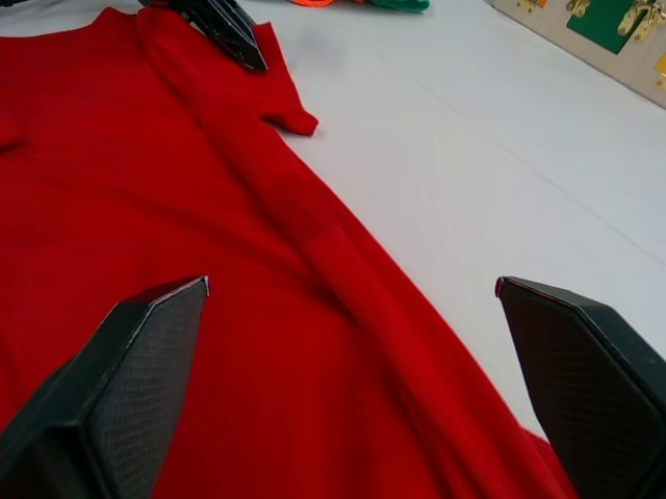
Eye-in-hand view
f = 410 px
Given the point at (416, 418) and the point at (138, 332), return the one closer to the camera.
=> the point at (138, 332)
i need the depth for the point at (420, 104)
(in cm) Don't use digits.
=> thirty-three centimetres
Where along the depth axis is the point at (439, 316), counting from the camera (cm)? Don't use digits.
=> nineteen centimetres
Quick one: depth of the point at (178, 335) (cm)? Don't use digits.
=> eight centimetres
